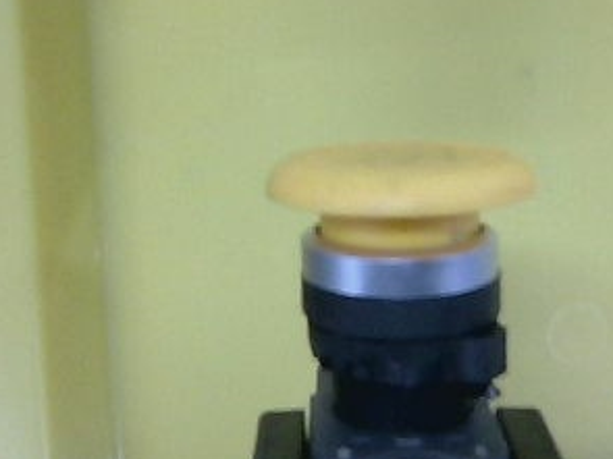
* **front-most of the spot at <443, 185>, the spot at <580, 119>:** spot at <443, 185>
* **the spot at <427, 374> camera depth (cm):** 13.6
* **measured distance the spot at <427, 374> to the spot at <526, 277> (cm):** 11.0
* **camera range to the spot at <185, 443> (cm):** 24.4
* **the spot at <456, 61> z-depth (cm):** 22.3
